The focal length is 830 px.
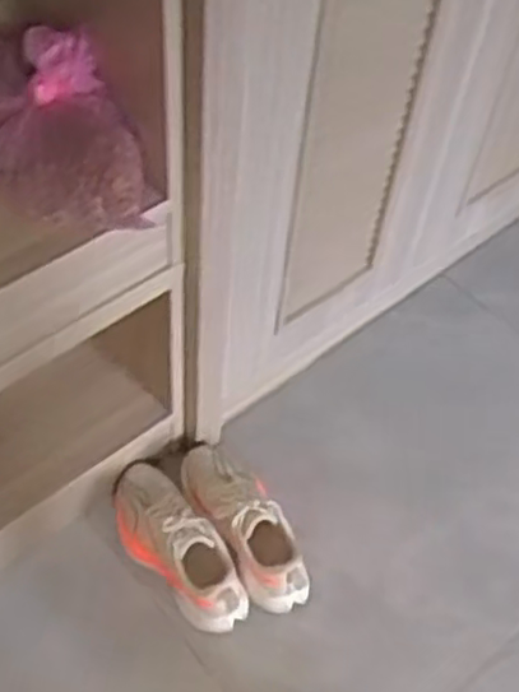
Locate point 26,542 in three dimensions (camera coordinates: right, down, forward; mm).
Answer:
(-325, 273, 1151)

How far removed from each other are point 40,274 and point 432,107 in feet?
2.175

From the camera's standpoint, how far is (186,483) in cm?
125.5

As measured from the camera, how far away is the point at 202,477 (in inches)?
49.42

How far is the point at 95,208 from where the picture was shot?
31.93 inches

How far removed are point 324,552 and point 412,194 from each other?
1.902 feet

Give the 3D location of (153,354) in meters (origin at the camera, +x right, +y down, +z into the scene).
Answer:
(-0.146, 0.012, 1.141)

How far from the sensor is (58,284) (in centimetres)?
85.4

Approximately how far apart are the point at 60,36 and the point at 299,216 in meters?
0.392

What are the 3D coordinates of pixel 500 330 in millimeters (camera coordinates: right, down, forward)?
(437, -29, 1545)

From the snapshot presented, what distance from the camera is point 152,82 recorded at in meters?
0.834

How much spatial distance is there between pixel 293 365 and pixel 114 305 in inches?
18.55

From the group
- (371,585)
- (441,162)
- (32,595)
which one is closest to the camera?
(32,595)

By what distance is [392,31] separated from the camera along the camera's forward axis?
0.928 meters

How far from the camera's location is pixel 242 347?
1200 mm

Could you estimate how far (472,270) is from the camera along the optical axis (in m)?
1.605

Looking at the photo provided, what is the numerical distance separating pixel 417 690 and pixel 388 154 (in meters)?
0.724

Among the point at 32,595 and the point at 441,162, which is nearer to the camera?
the point at 32,595

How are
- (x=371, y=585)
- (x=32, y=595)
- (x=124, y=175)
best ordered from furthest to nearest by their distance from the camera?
(x=371, y=585) > (x=32, y=595) > (x=124, y=175)

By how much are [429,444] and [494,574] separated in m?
0.217

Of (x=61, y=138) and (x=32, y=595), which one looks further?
(x=32, y=595)

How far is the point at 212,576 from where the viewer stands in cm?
112.8

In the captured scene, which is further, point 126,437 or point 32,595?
point 126,437
